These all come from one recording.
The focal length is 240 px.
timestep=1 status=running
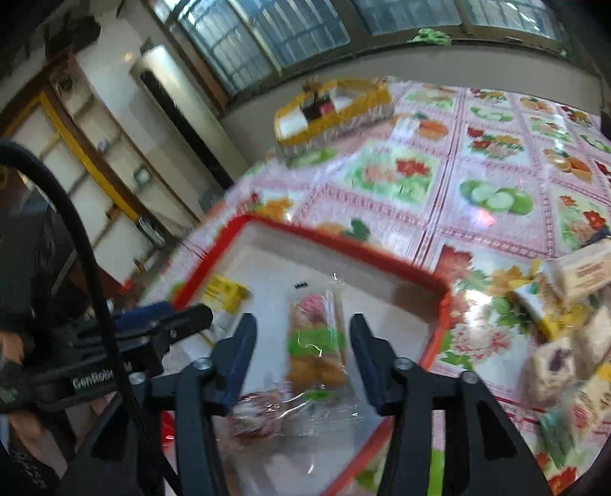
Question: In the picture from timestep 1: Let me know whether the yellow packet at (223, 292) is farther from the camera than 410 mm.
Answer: no

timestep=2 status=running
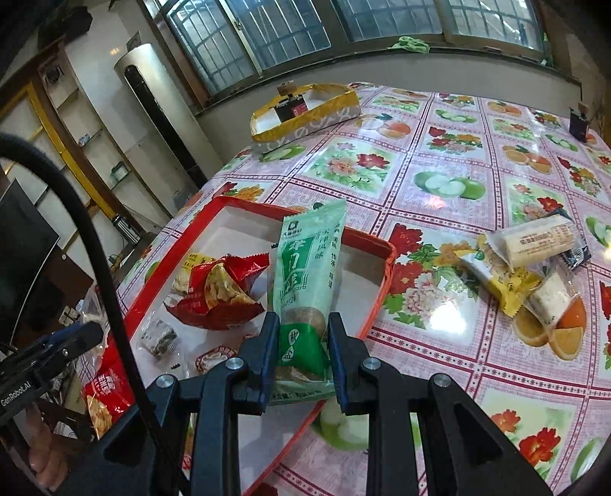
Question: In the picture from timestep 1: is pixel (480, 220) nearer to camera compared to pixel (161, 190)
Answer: yes

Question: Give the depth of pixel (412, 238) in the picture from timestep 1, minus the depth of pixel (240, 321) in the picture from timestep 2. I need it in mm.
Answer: 44

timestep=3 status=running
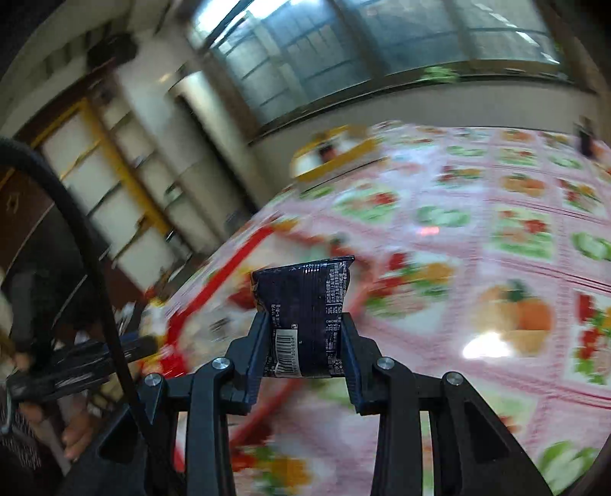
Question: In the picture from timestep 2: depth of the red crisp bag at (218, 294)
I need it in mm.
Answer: 144

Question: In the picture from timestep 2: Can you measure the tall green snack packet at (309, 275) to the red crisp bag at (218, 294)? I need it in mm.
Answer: 63

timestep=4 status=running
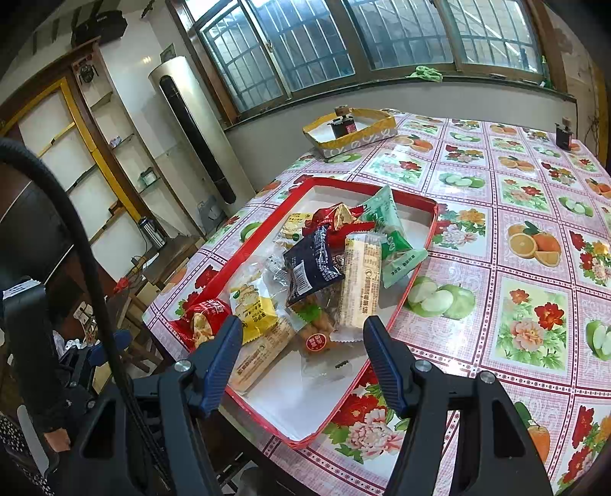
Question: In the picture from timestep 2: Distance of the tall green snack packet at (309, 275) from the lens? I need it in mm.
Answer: 123

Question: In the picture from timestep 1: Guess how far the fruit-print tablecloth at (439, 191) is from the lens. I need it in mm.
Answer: 205

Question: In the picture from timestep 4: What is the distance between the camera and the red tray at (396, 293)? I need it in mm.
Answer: 211

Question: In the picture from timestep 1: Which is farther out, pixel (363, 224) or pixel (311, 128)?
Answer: pixel (311, 128)

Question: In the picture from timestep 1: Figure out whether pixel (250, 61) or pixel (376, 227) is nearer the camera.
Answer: pixel (376, 227)

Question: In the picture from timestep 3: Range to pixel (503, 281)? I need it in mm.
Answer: 173

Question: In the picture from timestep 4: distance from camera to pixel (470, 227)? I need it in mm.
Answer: 249

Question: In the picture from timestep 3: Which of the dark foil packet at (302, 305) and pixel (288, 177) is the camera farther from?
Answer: pixel (288, 177)

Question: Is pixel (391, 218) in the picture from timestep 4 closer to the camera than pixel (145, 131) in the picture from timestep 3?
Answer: yes

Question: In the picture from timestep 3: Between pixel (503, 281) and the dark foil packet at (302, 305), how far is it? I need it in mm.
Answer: 211

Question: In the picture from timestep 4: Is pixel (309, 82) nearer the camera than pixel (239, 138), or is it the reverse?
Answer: pixel (309, 82)

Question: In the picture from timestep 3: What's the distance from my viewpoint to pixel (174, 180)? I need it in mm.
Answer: 1786

